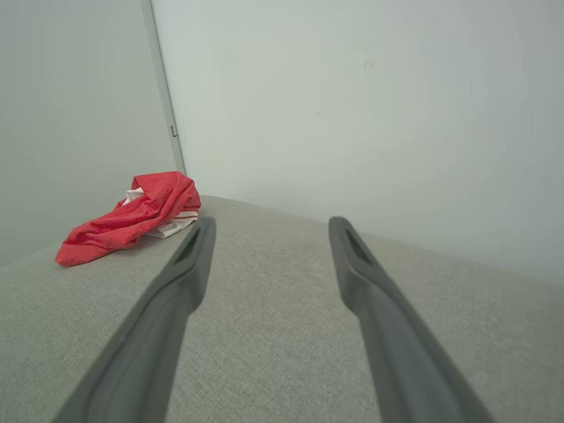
Q: I'd like to know the distance between the garment seen at (134,218) and pixel (207,55). In cm, please. No need to be exact. Answer in JSON.
A: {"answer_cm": 55}
Q: Depth reading at the garment seen at (134,218), in cm? No need to be exact. Answer in JSON.
A: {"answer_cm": 44}
Q: How far is pixel (463,333) from me, looking through this camera, in cm? No need to be exact. Answer in JSON.
A: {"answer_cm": 27}
Q: What's the distance from my viewpoint to pixel (221,309), in cm? No need to be exact. Answer in JSON.
A: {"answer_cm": 30}
Q: How far is it from pixel (495,153) over to pixel (221,309), in cm? No need to be exact. Answer in JSON.
A: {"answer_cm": 49}
Q: At what distance from the camera does pixel (23,395) appear, in cm? No need to be exact. Answer in JSON.
A: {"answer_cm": 23}
